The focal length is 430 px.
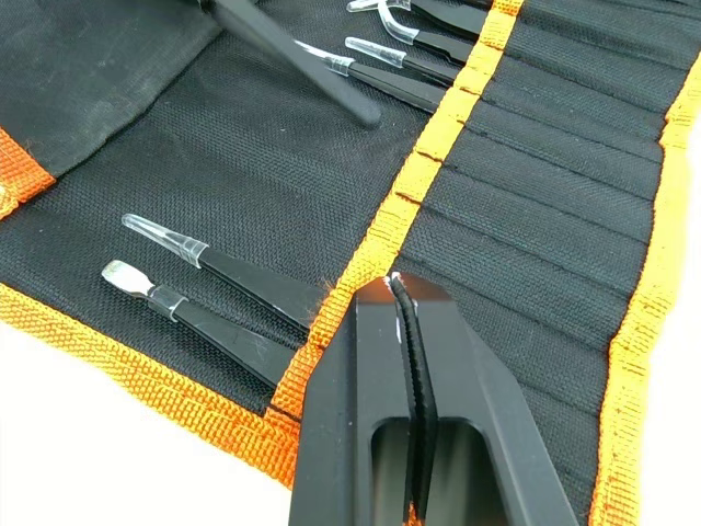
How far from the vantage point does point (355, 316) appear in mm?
75

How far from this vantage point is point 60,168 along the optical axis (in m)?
0.13

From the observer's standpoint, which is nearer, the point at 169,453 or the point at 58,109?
the point at 169,453

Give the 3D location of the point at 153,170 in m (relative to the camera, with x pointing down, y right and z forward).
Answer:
(-0.028, -0.061, 0.131)

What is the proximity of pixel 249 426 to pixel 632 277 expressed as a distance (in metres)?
0.11

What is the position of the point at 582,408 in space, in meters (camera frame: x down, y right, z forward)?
(0.035, 0.054, 0.099)

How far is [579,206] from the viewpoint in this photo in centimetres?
12.9

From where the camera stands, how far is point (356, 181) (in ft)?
0.43

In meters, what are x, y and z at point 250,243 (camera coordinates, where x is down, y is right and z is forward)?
(-0.005, -0.028, 0.120)

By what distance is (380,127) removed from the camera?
0.14 metres

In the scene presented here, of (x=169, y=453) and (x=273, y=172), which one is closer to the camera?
(x=169, y=453)

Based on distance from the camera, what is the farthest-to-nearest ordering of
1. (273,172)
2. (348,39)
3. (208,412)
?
(348,39)
(273,172)
(208,412)

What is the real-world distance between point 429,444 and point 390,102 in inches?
4.90

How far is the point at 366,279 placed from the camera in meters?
0.11

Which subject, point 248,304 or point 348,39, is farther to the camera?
point 348,39

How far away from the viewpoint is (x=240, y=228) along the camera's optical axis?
0.402 feet

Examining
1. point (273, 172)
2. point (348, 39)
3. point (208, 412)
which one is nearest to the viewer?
point (208, 412)

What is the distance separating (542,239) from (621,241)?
25mm

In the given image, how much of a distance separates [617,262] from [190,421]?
120mm

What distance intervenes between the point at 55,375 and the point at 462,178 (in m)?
0.12

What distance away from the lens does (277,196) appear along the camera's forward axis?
12.8 centimetres

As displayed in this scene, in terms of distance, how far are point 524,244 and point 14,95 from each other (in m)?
0.16

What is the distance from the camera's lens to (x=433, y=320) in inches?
2.86
